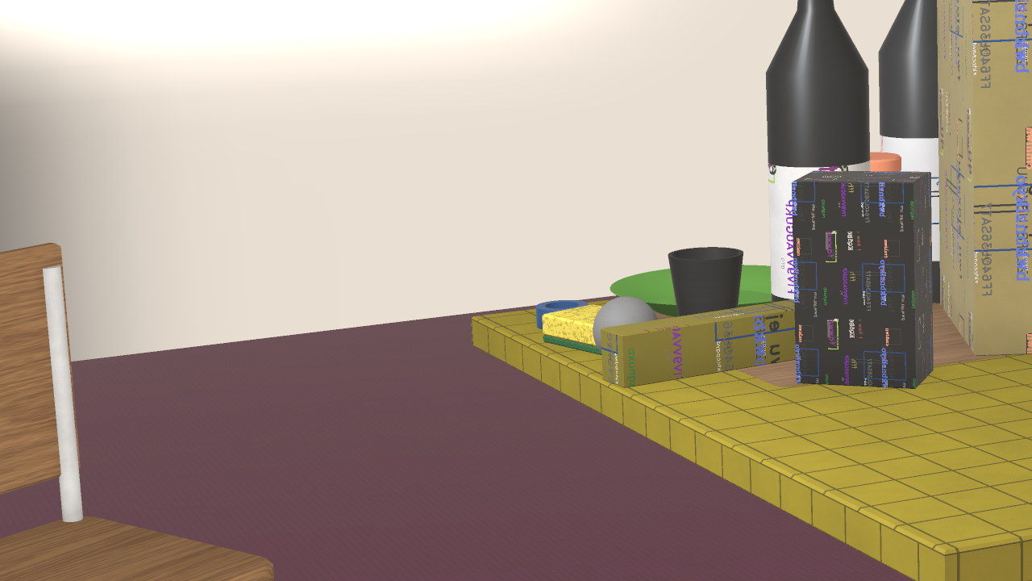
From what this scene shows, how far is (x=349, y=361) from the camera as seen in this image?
6.06 metres

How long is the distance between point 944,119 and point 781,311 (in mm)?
272

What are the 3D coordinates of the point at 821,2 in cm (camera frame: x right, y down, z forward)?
(26.0, -24.5, 180.5)

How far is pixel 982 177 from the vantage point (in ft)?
5.70

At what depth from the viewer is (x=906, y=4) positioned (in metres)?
1.97

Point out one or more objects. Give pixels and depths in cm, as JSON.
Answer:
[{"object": "box", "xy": [863, 277], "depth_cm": 166.3}]

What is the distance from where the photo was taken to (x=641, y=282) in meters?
2.08

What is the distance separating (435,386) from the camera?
224.39 inches

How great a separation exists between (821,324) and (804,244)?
0.213ft

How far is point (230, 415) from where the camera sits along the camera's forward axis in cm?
547.9

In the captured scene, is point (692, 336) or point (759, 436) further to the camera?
point (692, 336)

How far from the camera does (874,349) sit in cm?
167.0

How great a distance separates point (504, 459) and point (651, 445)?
35.4cm

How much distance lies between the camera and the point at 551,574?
13.415 feet

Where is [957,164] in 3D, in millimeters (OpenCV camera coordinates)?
(380, -109, 1831)

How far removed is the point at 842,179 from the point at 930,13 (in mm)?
357

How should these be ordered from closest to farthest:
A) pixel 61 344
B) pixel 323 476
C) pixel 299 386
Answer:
pixel 61 344
pixel 323 476
pixel 299 386

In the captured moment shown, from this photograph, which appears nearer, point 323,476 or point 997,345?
point 997,345
